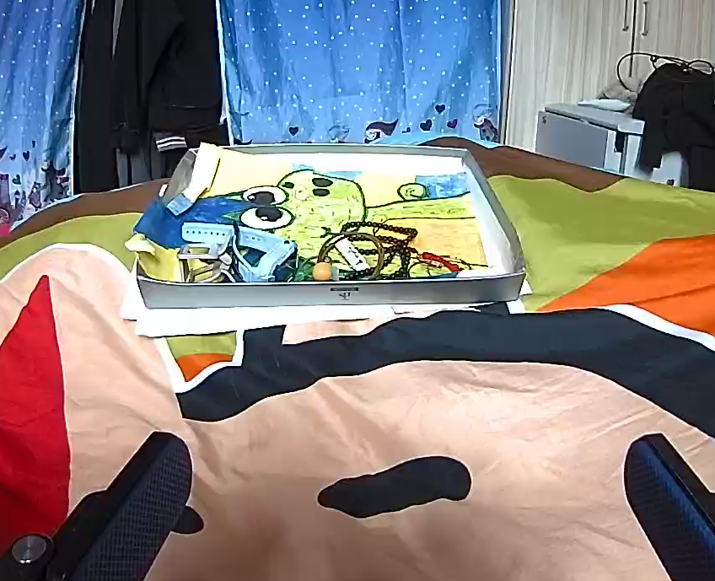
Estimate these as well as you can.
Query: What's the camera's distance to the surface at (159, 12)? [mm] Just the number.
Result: 1049
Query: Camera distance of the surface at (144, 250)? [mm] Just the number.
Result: 436
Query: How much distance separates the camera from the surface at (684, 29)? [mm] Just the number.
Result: 1142
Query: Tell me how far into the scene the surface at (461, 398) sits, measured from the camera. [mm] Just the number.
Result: 361
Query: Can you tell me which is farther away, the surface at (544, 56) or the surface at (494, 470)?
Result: surface at (544, 56)
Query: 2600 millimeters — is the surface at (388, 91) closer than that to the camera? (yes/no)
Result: Yes.
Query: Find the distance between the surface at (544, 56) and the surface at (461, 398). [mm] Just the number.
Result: 1131
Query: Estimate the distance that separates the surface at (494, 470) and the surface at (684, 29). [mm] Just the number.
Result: 1472
